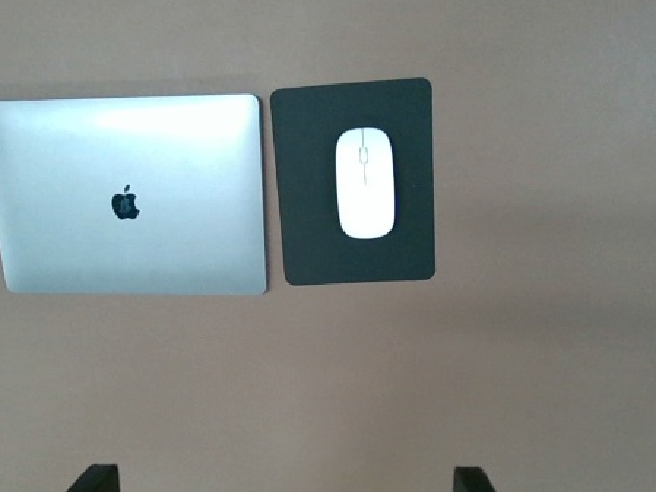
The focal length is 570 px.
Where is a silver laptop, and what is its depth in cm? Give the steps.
Pixel: (123, 194)
Endpoints: (119, 98), (124, 292)
Size in the image = √((124 - 119)² + (292 - 98)²) = 194 px
Real size ≈ 21.0 cm
Depth = focal length · real size / size in the image = 570 · 21.0 / 194 = 61.7 cm
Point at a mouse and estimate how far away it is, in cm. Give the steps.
Pixel: (364, 148)
Endpoints: (365, 127), (365, 238)
Size in the image = 238 - 127 = 111 px
Real size ≈ 11.3 cm
Depth = focal length · real size / size in the image = 570 · 11.3 / 111 = 58.0 cm
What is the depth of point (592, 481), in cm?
66.3
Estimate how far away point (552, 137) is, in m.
0.571
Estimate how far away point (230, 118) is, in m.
0.581
